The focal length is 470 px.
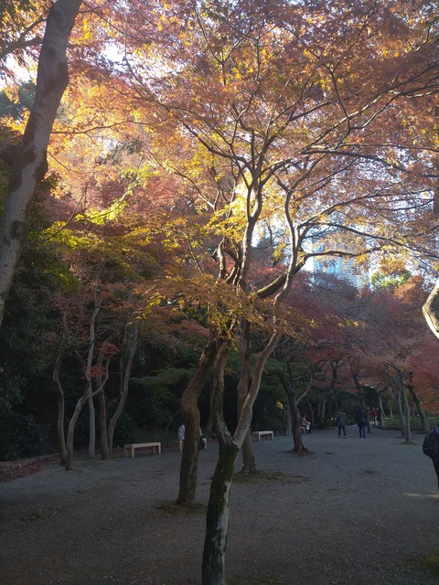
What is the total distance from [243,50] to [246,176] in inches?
82.3

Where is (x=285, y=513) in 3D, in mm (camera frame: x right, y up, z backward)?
(1165, -3881, -8320)

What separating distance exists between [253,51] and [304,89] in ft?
3.01

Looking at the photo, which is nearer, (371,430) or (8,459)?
(8,459)

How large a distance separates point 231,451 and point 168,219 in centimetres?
476

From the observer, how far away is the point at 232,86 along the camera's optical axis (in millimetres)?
6934

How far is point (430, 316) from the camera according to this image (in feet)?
17.7

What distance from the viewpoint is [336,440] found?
24609 mm

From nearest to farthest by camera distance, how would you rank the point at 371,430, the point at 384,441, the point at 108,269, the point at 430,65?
the point at 430,65, the point at 108,269, the point at 384,441, the point at 371,430

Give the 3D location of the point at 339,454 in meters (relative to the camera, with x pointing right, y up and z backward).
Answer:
(4.50, -6.07, -17.72)

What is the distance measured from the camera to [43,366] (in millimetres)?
9328

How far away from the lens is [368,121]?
22.4 ft

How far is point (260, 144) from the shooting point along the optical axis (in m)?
7.75

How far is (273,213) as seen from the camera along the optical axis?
29.9 ft

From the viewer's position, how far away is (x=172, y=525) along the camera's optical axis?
24.3ft

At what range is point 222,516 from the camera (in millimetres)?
4871

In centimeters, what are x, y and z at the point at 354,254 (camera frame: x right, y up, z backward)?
(218, 61, -767)

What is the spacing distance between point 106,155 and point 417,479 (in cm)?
1180

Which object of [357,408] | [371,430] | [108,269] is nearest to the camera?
[108,269]

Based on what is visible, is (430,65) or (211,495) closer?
(211,495)

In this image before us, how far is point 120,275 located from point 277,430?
2094 cm

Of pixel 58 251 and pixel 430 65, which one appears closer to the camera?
pixel 430 65

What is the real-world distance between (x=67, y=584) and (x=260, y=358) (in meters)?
3.16
